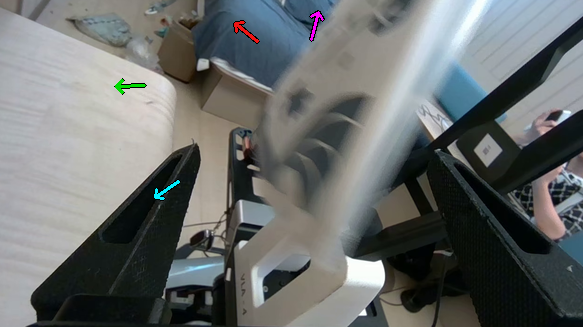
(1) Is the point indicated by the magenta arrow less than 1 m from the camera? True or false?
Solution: false
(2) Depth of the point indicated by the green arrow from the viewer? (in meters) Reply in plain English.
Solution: Estimated at 0.37 m.
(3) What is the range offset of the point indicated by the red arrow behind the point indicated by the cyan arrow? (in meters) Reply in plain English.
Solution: It's 1.23 m deeper.
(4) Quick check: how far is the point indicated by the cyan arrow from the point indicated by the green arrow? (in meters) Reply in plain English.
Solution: 0.34 m
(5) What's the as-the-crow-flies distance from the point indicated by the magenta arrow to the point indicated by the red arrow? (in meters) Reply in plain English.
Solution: Best guess: 0.70 m.
